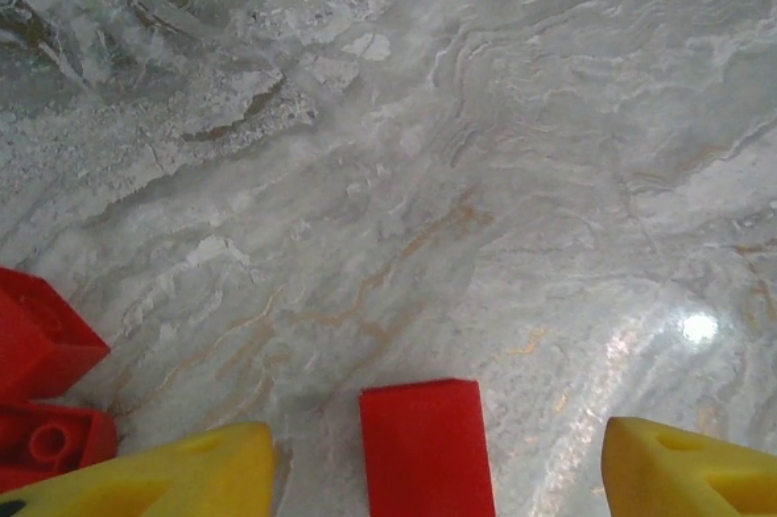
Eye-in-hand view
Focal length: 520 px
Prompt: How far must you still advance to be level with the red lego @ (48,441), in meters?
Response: 0.027 meters

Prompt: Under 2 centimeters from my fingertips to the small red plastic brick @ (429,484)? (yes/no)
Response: No

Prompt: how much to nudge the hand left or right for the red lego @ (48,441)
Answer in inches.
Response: Left: 3.9 inches

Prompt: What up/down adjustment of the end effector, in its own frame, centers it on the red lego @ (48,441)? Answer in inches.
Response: Down: 1.1 inches

